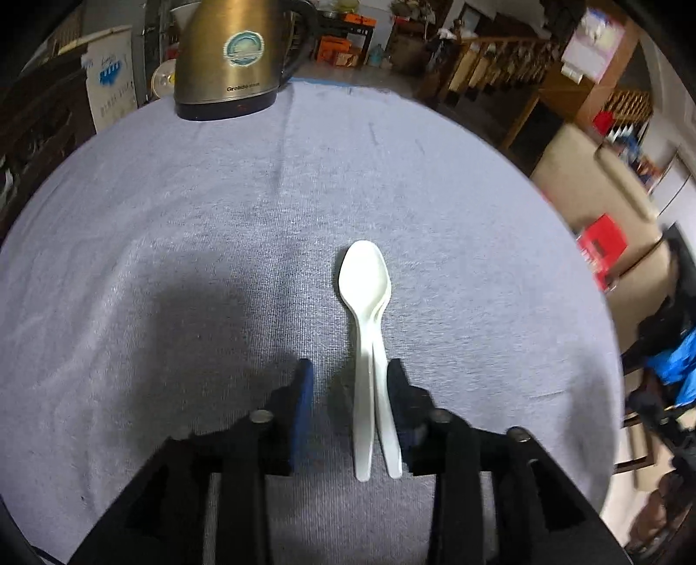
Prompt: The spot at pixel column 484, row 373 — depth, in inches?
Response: 6.6 in

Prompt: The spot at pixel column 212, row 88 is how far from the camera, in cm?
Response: 23.4 cm

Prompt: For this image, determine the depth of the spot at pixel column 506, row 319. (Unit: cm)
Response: 19.7 cm

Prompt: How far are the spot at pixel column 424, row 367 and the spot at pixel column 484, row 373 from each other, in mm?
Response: 50 mm

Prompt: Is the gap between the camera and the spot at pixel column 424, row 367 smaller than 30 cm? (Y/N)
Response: Y

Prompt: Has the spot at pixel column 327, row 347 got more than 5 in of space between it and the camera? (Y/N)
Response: Y

